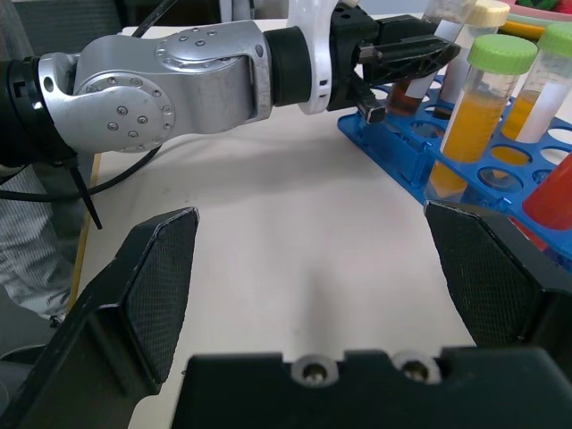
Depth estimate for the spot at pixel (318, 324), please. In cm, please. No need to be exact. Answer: About 20 cm.
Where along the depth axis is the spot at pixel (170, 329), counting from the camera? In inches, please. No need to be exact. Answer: About 3 in.
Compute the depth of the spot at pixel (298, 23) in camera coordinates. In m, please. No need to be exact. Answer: About 0.22 m.
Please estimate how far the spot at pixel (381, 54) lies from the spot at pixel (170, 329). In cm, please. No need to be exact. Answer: About 21 cm.
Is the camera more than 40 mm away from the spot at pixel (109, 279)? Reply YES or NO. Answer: YES.
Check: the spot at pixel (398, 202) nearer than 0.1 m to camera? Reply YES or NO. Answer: NO.
